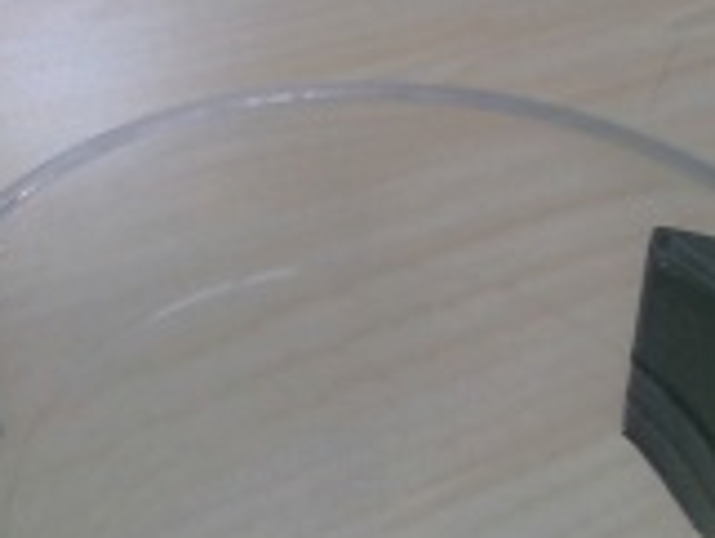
(1) How far does point <242, 491> lie from the point of view of this shot? In centimeters, please. Format: JSON
Solution: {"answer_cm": 16.8}
(2) Guess how far point <379, 15> is from the lens. In centimeters, please. Format: JSON
Solution: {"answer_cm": 29.1}
(3) If you stretched a string from point <86, 126> straight to point <188, 68>, how long would it be? In centimeters, please. Format: JSON
Solution: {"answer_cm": 3.8}
